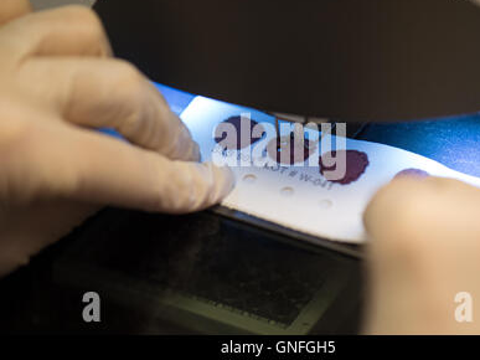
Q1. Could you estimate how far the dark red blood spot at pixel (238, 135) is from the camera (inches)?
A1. 10.5 in

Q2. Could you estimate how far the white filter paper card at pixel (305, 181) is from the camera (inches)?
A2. 10.1 in

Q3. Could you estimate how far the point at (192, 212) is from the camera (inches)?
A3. 9.9 in

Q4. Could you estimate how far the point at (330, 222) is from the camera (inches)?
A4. 9.7 in

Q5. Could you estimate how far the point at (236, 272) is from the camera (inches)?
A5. 9.5 in

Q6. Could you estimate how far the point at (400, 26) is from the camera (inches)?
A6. 8.2 in

